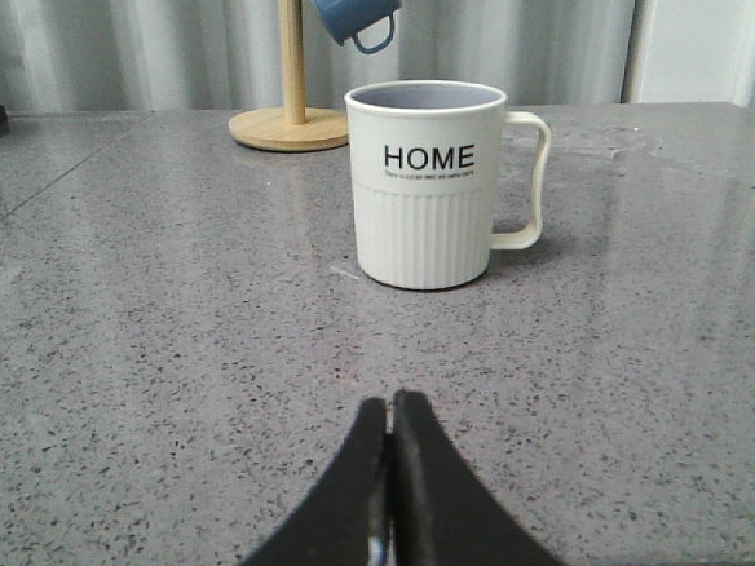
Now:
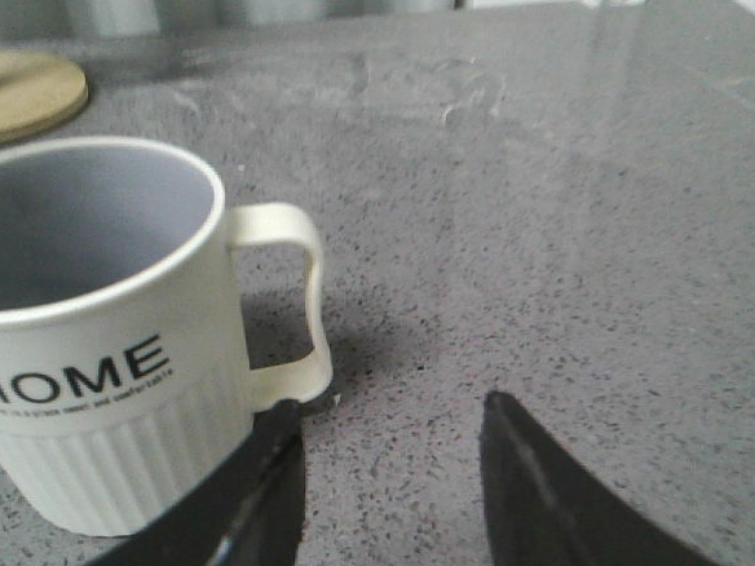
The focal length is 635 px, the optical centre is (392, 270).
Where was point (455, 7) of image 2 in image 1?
[621, 102]
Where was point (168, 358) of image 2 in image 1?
[474, 163]
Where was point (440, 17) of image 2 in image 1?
[609, 107]
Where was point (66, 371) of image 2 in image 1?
[434, 150]
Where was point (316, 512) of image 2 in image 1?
[530, 296]
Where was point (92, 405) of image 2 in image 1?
[437, 176]
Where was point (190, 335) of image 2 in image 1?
[484, 155]
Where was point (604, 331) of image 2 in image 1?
[730, 252]
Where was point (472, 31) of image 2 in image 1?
[636, 115]
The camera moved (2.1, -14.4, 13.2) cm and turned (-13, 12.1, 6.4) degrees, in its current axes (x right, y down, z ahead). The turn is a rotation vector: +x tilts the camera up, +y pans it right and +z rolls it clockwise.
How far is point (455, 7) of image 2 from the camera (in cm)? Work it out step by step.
Same point in image 1: (621, 102)
Lens distortion: small
Corrected for the turn = (621, 102) rotated by (13, -12.1, -6.4) degrees = (463, -71)
Disparity in y = -71 - 7 = -78 px
Pixels from centre = -71 - 270 = -341 px
Depth = (focal length * move down - pixels from centre * move ahead) / disparity = (635 * (-14.4) - (-341) * 13.2) / (-78) = (-9144 - (-4501.2)) / (-78) = -4642.8 / (-78) = 59.5 cm
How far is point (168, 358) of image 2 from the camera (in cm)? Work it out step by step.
Same point in image 1: (474, 163)
Lens distortion: small
Corrected for the turn = (474, 163) rotated by (13, -12.1, -6.4) degrees = (318, 5)
Disparity in y = 5 - 358 = -353 px
Pixels from centre = 5 - 270 = -265 px
Depth = (focal length * move down - pixels from centre * move ahead) / disparity = (635 * (-14.4) - (-265) * 13.2) / (-353) = (-9144 - (-3498)) / (-353) = -5646 / (-353) = 16.0 cm
